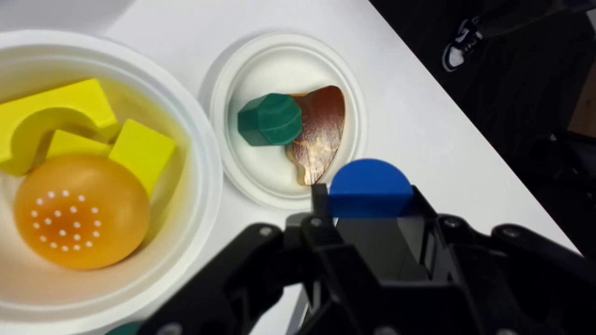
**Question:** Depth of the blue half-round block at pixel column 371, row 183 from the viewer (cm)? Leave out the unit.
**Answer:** 15.7

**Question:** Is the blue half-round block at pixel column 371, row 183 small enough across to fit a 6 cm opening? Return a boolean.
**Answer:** True

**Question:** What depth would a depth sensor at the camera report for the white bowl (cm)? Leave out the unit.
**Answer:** 21.7

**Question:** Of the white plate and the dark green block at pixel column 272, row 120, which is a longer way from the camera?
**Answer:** white plate

